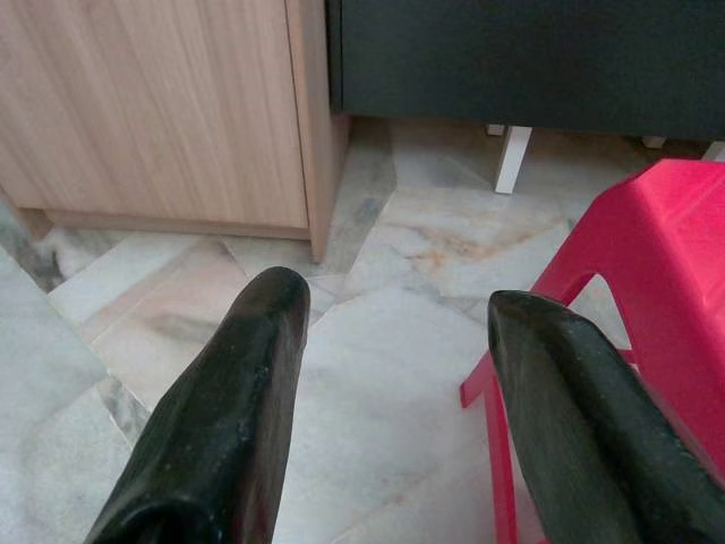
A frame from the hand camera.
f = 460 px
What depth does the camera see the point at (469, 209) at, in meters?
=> About 0.967 meters.
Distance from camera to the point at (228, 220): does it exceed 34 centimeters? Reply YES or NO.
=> YES.
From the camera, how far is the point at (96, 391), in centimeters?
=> About 67.8 centimeters.
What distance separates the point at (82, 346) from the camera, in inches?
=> About 28.7 inches.
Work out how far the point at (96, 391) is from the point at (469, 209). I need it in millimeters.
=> About 745 millimeters.
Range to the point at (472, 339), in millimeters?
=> About 752 millimeters.
